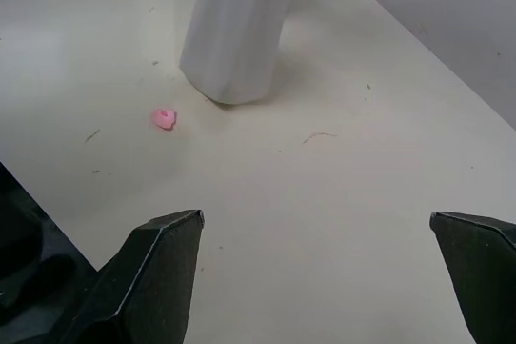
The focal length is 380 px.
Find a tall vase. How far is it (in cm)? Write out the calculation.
Pixel: (237, 22)
Edges: (193, 10), (280, 34)
Span in the image = √((280 - 193)² + (34 - 10)²) = 90 px
True span ≈ 6.1 cm
Depth = focal length · true span / span in the image = 380 · 6.1 / 90 = 25.8 cm
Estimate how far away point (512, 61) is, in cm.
44.7
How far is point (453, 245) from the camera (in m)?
0.094
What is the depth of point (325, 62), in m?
0.366
